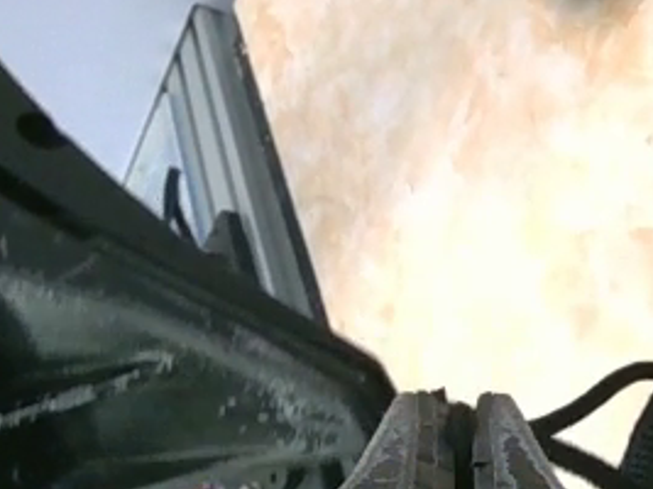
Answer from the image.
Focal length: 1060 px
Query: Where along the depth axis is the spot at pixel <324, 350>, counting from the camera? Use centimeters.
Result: Looks like 18.0 cm.
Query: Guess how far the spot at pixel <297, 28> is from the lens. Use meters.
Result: Roughly 0.618 m from the viewpoint.
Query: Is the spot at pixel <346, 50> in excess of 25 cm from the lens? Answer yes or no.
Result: yes
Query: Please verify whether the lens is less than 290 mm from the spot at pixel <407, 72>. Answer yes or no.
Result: no
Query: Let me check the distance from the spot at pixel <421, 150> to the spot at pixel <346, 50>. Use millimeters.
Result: Approximately 111 mm.
